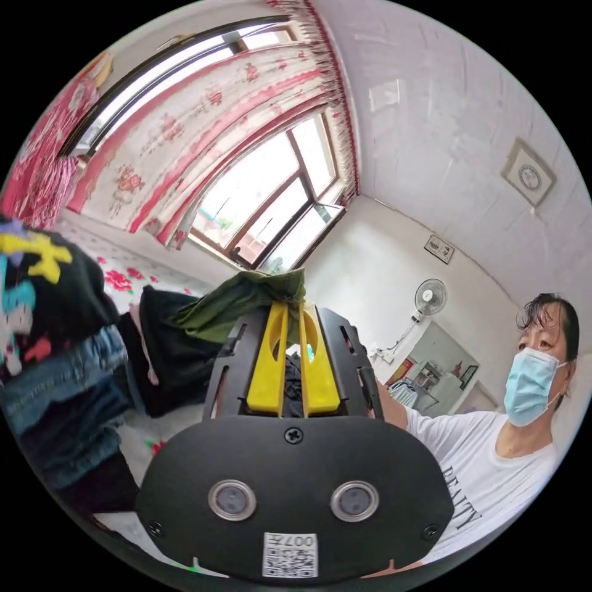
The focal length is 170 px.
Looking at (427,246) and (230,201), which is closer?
(230,201)

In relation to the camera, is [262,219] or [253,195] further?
[262,219]

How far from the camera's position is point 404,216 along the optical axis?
88.87 inches

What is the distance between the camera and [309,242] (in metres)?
2.096

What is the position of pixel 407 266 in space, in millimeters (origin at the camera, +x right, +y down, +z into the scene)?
(1550, -482, 2133)

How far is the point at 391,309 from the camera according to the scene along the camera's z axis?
2.112m

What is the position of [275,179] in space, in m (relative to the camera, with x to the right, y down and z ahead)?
(-0.253, -1.401, 1.721)

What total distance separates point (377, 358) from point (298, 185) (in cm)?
248.7

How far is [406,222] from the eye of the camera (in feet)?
7.318

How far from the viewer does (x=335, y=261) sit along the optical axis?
8.012 feet

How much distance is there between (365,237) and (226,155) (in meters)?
2.102

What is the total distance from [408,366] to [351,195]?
106.30 inches

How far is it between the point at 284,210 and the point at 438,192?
2.000 metres

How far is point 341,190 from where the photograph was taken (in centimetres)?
221.5

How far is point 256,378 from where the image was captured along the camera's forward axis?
0.229ft

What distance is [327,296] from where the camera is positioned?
7.834 feet

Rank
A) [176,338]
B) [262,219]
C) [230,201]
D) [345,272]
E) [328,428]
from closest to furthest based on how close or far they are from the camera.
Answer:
[328,428] < [176,338] < [230,201] < [262,219] < [345,272]

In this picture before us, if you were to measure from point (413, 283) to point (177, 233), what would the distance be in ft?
8.909

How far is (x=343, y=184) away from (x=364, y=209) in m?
0.539

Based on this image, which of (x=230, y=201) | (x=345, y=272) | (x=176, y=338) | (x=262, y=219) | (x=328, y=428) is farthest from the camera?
(x=345, y=272)

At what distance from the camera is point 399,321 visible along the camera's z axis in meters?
2.052

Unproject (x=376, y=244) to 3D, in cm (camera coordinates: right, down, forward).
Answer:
(115.4, -82.7, 232.1)

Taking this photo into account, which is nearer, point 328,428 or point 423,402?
point 328,428
